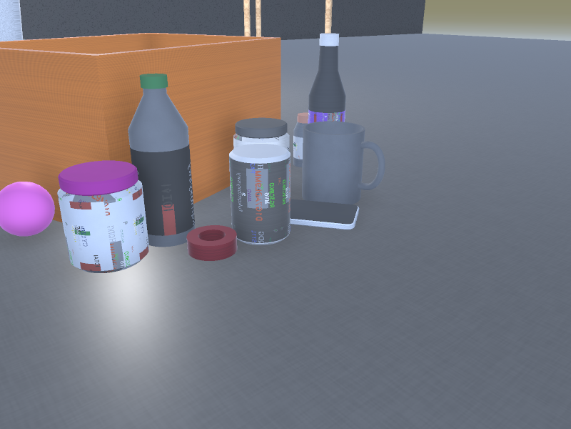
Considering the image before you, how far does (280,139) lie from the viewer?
0.738 metres

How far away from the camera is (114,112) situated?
0.580 metres

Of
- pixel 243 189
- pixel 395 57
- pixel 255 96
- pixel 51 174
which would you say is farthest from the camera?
pixel 395 57

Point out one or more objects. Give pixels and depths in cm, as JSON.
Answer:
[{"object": "ball", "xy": [25, 209], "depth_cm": 59.9}, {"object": "can", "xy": [260, 193], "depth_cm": 58.5}]

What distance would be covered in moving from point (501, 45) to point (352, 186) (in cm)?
368.1

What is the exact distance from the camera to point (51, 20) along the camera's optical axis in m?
3.141

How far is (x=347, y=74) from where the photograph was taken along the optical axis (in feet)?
7.059

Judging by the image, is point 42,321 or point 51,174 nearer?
point 42,321

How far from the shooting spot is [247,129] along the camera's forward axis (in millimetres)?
727

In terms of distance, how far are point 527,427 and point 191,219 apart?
0.419 metres

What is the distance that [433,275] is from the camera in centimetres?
54.7

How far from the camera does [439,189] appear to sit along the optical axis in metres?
0.807

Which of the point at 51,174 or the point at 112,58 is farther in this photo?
the point at 51,174

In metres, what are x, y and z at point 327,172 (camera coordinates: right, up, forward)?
(0.059, 0.059, 0.715)

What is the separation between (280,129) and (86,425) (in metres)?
0.488

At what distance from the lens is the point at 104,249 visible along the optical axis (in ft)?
1.748

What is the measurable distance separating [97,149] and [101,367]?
0.926 feet

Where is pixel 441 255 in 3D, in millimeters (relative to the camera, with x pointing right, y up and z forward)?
(184, -48, 592)
